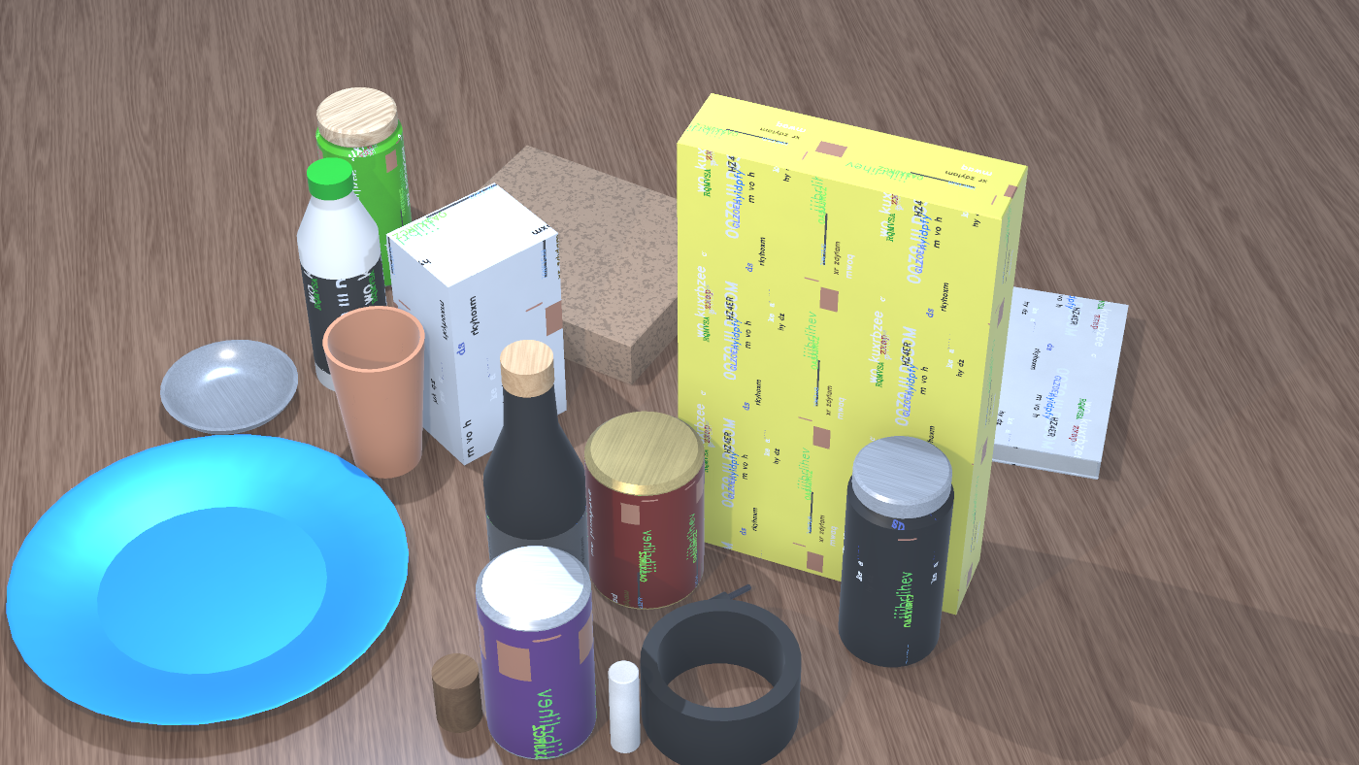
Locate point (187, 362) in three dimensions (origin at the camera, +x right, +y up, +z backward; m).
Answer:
(-0.344, 0.014, -1.606)

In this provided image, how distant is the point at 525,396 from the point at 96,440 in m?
0.43

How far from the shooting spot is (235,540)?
1496 mm

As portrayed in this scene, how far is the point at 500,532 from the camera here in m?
1.35

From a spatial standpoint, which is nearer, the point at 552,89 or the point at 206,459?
the point at 206,459

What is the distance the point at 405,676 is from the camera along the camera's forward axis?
4.640 feet

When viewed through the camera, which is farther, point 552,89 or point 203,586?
point 552,89

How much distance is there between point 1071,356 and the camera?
1609mm

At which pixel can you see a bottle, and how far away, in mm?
(337,254), 1525 mm

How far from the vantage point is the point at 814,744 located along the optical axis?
1.37 m

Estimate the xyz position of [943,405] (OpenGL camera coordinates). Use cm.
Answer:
(15.4, -1.3, -134.0)

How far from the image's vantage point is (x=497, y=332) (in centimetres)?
150.1

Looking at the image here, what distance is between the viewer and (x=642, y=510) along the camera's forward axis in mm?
1390

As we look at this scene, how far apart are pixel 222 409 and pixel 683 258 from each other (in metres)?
0.41

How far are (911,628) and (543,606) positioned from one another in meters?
0.24

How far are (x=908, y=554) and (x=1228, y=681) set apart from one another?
229mm

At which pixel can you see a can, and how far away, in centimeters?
(537, 650), 129.6 centimeters

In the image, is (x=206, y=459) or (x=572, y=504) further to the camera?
(x=206, y=459)

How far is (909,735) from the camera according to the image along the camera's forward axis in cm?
137.9
